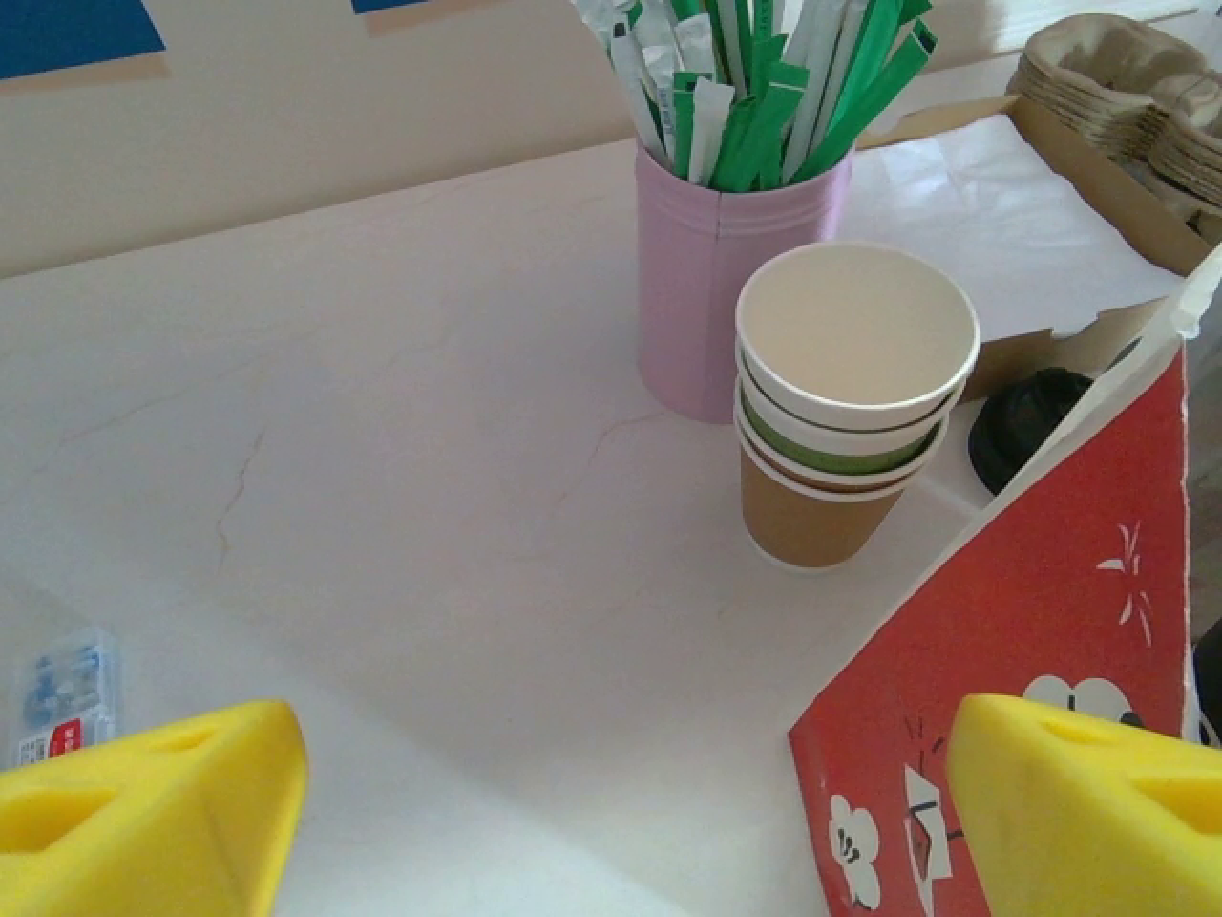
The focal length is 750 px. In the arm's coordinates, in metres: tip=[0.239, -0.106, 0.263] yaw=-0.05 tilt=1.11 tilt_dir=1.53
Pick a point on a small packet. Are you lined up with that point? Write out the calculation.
Small packet: at (60, 698)
Spot straight below the gripper: below the image
Error right in the image ≈ -0.268 m
Error up in the image ≈ 0.096 m
Image right, in the arm's axes = (cos(yaw), sin(yaw)) = (cos(-0.05), sin(-0.05)) = (0.999, -0.050)
Image up, in the arm's axes = (-sin(yaw), cos(yaw)) = (0.050, 0.999)
Move = error right × image right + error up × image up = -0.268 × (0.999, -0.050) + 0.096 × (0.050, 0.999) = (-0.263, 0.109) m
Target = tip + move = (0.239, -0.106) + (-0.263, 0.109) = (-0.024, 0.003) m
Distance to move = √((-0.263)² + 0.109²) = 0.285 m
Lined up (within 0.02 m)? 0.285 ≥ 0.02, so no
